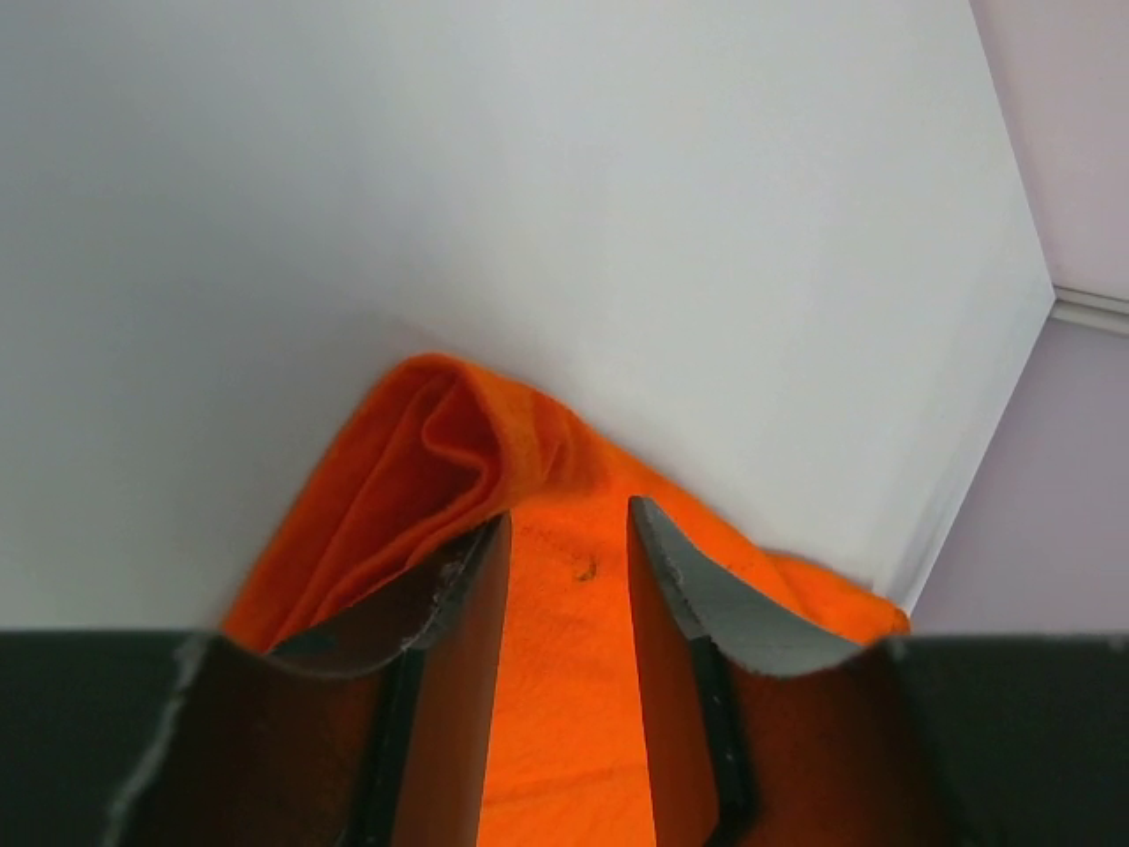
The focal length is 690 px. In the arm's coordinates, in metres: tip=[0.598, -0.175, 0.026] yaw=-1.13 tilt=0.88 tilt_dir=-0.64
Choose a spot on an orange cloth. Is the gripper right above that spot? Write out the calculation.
Orange cloth: at (565, 690)
Going straight down, the gripper lands at: (540, 487)
Gap right in the image ~ 0.009 m
Gap up in the image ~ -0.077 m
Image right, in the arm's axes = (cos(yaw), sin(yaw)) = (cos(-1.13), sin(-1.13)) = (0.427, -0.904)
Image up, in the arm's axes = (-sin(yaw), cos(yaw)) = (0.904, 0.427)
Move = gap right * image right + gap up * image up = 0.009 * (0.427, -0.904) + (-0.077) * (0.904, 0.427) = (-0.066, -0.041) m
New position = tip + move = (0.598, -0.175) + (-0.066, -0.041) = (0.532, -0.216) m
Length of the move = sqrt((-0.066)**2 + (-0.041)**2) = 0.078 m
Lined up (within 0.02 m)? 0.078 >= 0.02, so no
